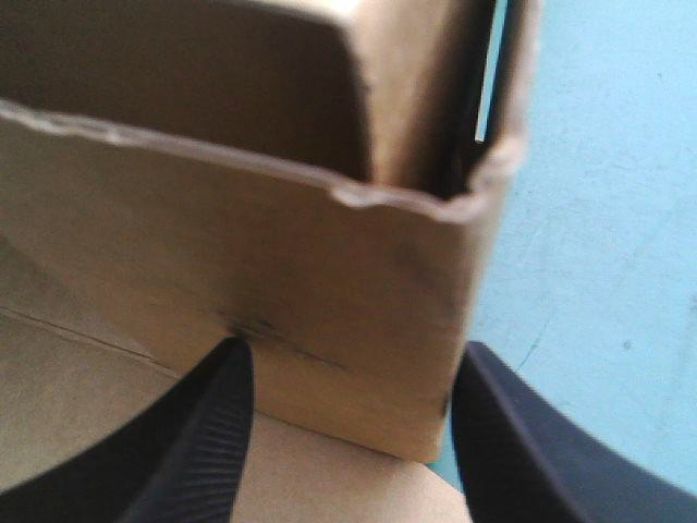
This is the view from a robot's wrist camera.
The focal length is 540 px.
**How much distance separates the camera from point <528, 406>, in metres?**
0.090 metres.

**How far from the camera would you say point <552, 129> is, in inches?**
11.7 inches.

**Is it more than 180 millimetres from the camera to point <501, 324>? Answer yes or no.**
Yes.

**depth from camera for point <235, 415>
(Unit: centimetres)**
10.5 centimetres.

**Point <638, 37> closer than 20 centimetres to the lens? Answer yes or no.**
No.

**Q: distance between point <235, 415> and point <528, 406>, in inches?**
2.1 inches.

